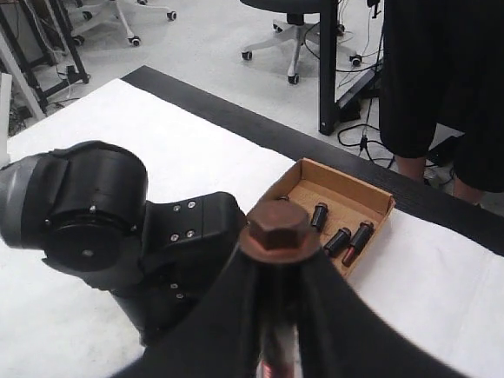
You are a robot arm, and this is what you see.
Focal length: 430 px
(1) Must the white cloth seen at (x=480, y=311) go left or right to be in the horizontal centre of the picture?
A. left
B. right
Solution: A. left
(2) Judging by depth from the camera, is the white cloth seen at (x=480, y=311) farther or closer than the bolt seen at (x=279, y=224)?
A. closer
B. farther
Solution: B. farther
(3) If the white cloth seen at (x=480, y=311) stays put, which way does the box seen at (x=309, y=182) go to reach it, right or left?
A. right
B. left
Solution: A. right
(4) Is the bolt seen at (x=279, y=224) too big across to fit between gripper fingers set to 3 centimetres?
A. No
B. Yes
Solution: A. No
(5) The box seen at (x=309, y=182) is fixed. To meet it, should the bolt seen at (x=279, y=224) go farther from the camera or closer to the camera? Choose one of those two.
A. farther
B. closer
Solution: A. farther
(6) Compared to the box seen at (x=309, y=182), is the white cloth seen at (x=480, y=311) down or up on screen?
A. up
B. down
Solution: B. down
(7) in this photo, which way does the white cloth seen at (x=480, y=311) have to slide to end up at the bolt seen at (x=279, y=224): right or left?
A. right
B. left
Solution: B. left
